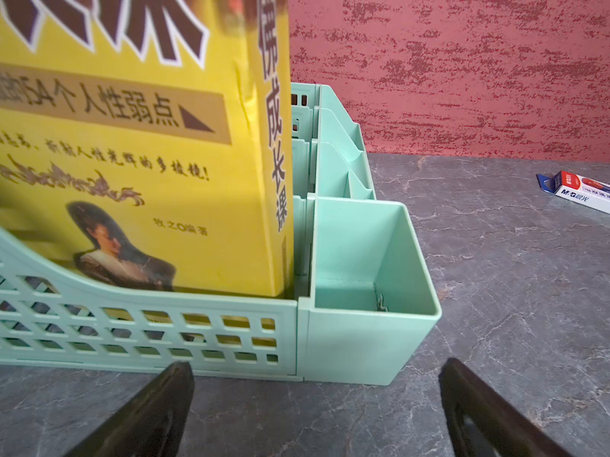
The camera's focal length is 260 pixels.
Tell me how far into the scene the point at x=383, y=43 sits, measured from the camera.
Estimated at 345 millimetres.
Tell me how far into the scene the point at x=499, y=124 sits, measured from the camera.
Estimated at 412 millimetres.
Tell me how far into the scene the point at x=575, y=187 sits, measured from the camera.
Estimated at 335 millimetres.
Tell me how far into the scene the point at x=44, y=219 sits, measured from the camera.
Estimated at 129 millimetres.
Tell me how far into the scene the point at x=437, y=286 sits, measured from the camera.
Estimated at 239 millimetres.
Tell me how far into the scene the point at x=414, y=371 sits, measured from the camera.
Estimated at 188 millimetres.
